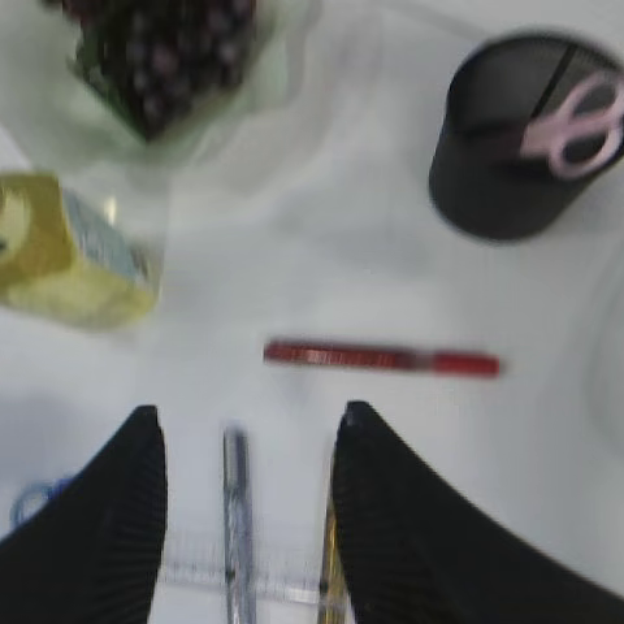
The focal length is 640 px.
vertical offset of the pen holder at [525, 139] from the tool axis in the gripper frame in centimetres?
up: 0.7 cm
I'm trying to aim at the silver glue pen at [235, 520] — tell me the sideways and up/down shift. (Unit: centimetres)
left: 0.3 cm, down: 19.0 cm
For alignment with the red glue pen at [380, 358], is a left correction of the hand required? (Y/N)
N
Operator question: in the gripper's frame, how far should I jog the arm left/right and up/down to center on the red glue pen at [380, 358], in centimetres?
right: 8.0 cm, down: 11.4 cm
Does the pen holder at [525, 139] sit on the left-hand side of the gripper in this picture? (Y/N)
N
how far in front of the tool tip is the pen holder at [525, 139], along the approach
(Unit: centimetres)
22.3 cm
